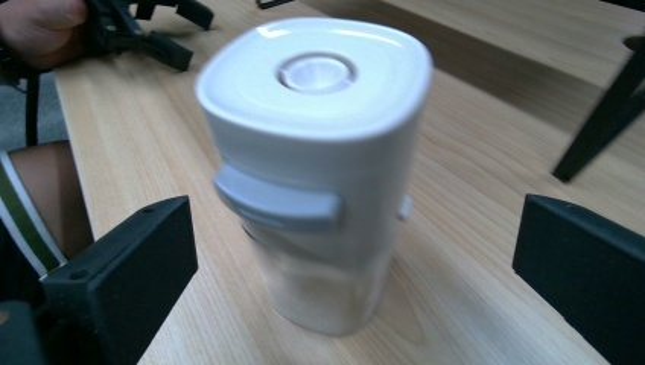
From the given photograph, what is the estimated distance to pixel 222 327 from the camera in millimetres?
161

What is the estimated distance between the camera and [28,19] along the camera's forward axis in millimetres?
290

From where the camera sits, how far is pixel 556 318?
16.1 cm

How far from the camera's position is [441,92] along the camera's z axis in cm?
30.0

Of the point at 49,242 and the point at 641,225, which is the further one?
the point at 49,242

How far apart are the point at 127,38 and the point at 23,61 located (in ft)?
0.431

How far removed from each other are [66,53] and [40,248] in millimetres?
196

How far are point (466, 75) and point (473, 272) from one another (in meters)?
0.215

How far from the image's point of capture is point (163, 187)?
0.737ft

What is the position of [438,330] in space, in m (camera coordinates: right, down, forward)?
(0.056, 0.072, 0.158)

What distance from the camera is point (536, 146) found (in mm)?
247

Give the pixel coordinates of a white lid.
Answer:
(317, 166)

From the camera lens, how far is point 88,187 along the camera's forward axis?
22.5 centimetres

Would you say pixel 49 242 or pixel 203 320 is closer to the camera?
pixel 203 320

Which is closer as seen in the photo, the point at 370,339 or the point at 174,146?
the point at 370,339

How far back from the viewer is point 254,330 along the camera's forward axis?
0.160 metres

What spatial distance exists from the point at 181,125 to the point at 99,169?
0.068 meters

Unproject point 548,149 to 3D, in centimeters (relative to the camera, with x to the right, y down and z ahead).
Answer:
(16.9, -2.4, 24.5)
